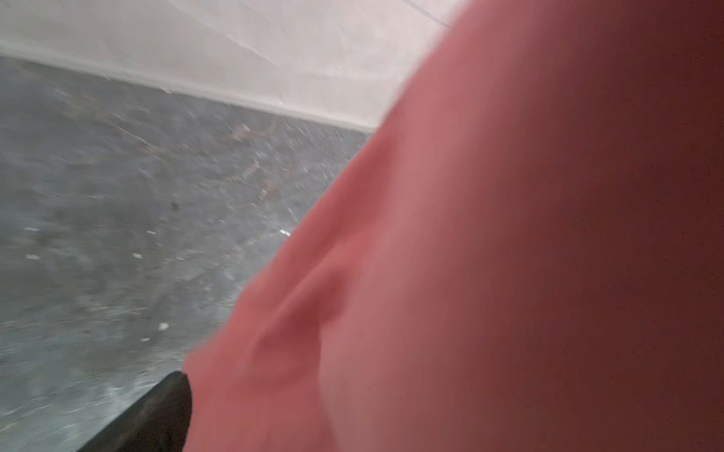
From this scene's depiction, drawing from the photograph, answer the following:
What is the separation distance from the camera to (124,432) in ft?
0.24

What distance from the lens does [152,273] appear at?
294mm

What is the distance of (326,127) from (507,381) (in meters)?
0.53

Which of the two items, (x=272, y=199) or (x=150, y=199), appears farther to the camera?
(x=272, y=199)

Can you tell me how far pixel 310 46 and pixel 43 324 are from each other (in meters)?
0.45

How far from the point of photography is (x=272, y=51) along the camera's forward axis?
454mm

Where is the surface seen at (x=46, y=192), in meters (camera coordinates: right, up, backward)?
(-0.287, 0.029, -0.269)

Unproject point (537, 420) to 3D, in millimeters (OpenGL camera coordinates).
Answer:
(40, -41, -76)

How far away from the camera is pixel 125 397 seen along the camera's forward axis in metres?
0.24

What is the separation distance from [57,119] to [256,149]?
21.5 centimetres

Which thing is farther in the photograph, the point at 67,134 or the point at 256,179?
the point at 256,179

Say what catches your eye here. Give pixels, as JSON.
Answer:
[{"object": "cloth", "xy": [528, 287]}]

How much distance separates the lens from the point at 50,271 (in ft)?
0.81

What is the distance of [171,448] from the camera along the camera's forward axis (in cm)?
8.9

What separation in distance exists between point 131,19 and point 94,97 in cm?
9.7

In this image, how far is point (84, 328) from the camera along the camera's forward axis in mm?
245

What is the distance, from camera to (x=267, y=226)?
1.303 feet

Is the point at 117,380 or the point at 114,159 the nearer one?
the point at 117,380
